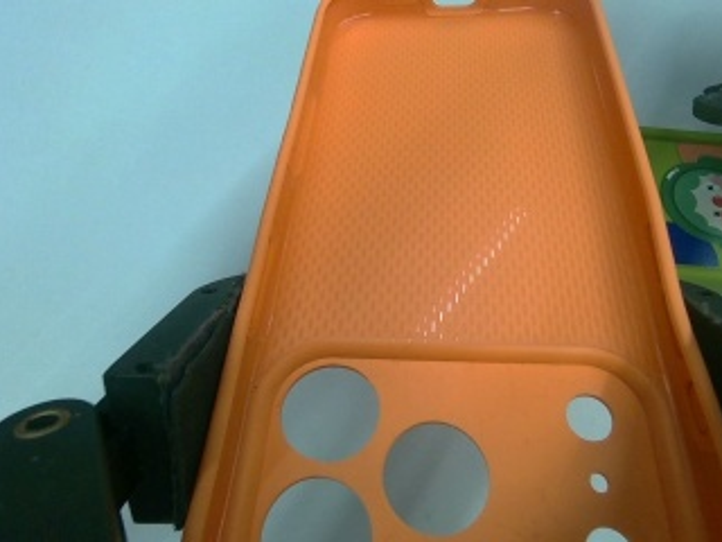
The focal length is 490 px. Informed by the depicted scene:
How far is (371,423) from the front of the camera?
6.61 inches

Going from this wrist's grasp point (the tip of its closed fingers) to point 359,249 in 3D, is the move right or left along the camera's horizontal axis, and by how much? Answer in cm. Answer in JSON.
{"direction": "left", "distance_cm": 2.0}

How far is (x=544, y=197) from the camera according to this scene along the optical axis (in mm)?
91

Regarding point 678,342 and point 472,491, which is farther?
point 472,491

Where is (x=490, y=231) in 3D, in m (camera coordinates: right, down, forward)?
(0.024, -0.007, 0.089)

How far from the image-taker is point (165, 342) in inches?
2.85

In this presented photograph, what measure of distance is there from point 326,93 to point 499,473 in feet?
0.289

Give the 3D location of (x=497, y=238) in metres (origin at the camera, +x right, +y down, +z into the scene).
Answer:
(0.025, -0.006, 0.089)

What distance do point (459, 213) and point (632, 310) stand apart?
0.115 feet

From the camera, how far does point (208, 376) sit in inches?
2.93

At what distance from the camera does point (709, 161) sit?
199mm

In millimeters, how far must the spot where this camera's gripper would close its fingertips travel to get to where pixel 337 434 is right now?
77

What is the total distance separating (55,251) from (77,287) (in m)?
0.021

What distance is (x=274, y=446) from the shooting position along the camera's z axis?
76 mm

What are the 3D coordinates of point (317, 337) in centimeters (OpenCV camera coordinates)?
(-0.7, 1.1, 8.2)

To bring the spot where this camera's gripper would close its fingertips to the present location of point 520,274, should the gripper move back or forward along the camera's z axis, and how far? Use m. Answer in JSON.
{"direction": "back", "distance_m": 0.028}

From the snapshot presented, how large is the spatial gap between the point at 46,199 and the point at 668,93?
0.959ft

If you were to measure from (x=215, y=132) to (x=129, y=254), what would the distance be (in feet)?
0.222

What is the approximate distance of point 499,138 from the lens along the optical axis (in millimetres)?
99

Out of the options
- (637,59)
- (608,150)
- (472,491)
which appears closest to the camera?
(608,150)

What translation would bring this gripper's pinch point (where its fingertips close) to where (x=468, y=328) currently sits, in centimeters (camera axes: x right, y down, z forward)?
(-0.2, 0.2, -3.3)

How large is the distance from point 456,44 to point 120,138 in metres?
0.171

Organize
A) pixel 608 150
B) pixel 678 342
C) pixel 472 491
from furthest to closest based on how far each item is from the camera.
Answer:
pixel 472 491, pixel 608 150, pixel 678 342

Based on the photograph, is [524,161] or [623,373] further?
[524,161]

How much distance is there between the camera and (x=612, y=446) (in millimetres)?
70

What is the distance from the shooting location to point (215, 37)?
259mm

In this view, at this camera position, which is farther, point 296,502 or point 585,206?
point 296,502
